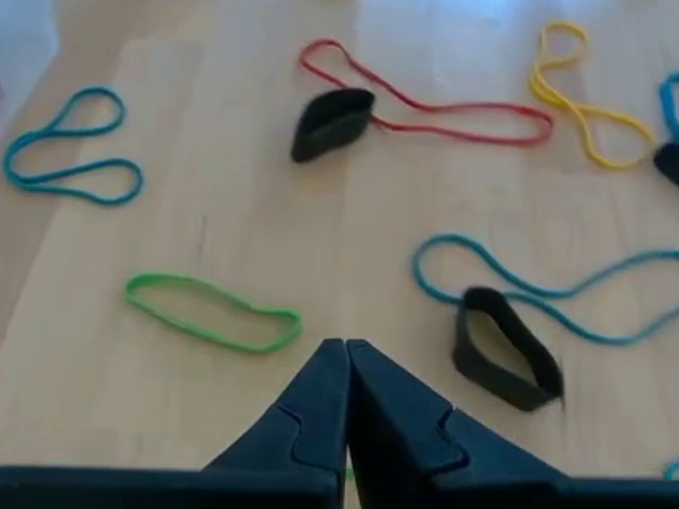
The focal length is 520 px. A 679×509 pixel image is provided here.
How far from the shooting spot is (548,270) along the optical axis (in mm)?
258

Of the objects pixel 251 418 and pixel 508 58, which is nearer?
pixel 251 418

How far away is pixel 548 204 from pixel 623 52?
0.502 feet

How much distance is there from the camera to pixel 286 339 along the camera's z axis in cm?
21.8

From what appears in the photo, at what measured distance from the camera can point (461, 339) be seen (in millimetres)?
217

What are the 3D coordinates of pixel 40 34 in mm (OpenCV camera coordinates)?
(-180, -133, 298)

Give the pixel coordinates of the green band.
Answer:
(212, 313)

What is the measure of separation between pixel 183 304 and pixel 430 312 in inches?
4.30

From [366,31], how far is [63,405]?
28.2 centimetres

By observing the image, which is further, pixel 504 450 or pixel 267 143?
pixel 267 143

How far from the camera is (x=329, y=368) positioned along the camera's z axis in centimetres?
8.9

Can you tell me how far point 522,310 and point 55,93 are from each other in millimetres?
271

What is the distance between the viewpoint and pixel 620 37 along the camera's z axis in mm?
370

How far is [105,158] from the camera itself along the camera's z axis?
0.259 m

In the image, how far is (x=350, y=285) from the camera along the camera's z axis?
0.238 m

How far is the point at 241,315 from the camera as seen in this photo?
0.222m

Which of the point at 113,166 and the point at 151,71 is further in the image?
the point at 151,71

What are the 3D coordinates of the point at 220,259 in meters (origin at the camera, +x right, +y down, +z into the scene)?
(-0.055, 0.002, 0.236)
